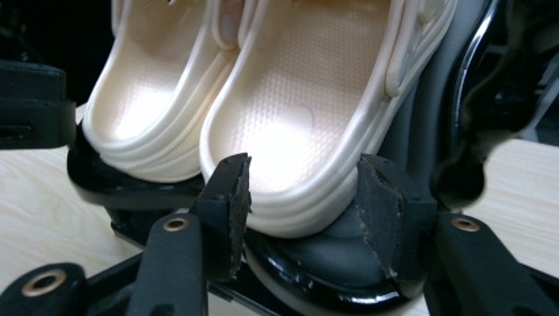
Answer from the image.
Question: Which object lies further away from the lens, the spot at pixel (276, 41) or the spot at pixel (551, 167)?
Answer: The spot at pixel (551, 167)

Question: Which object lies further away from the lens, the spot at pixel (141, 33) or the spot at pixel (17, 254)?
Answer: The spot at pixel (17, 254)

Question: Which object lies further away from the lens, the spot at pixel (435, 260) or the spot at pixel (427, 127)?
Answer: The spot at pixel (427, 127)

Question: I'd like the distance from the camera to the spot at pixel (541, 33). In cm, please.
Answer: 6.4 cm

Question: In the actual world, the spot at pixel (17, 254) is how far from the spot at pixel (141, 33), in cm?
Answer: 25.2 cm

